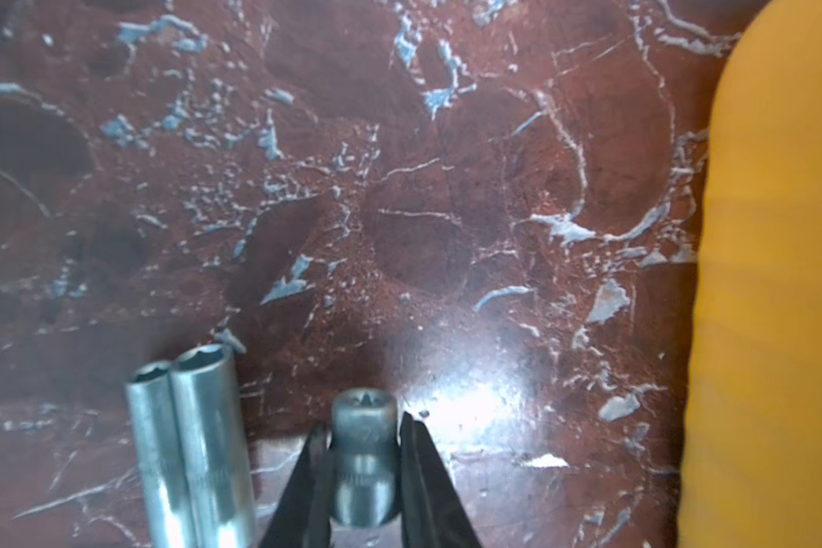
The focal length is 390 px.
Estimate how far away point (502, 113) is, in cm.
10.5
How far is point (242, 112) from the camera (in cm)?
9.8
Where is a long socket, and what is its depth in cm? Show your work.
Position in the image: (204, 376)
Opposite edges: (183, 458), (247, 448)
Span in pixels = sqrt((247 - 183)^2 + (458 - 448)^2) = 65 px
Physical span: about 1.5 cm
Depth = focal length * physical span / span in pixels = 390 * 1.5 / 65 = 9.0 cm
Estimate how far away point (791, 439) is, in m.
0.077
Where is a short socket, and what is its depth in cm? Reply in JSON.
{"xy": [364, 409], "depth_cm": 8.9}
